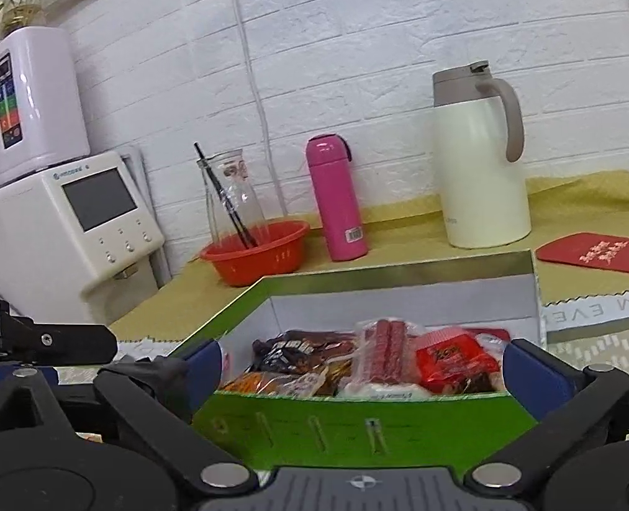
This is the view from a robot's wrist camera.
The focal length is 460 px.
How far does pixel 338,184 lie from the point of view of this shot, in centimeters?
roughly 70.2 centimeters

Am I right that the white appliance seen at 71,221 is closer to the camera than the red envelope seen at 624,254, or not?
no

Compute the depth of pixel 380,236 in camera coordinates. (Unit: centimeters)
roughly 77.4 centimeters

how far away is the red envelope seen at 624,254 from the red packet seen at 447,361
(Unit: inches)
roughly 13.0 inches

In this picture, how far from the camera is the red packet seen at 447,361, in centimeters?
roughly 27.3 centimeters

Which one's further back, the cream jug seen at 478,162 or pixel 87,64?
pixel 87,64

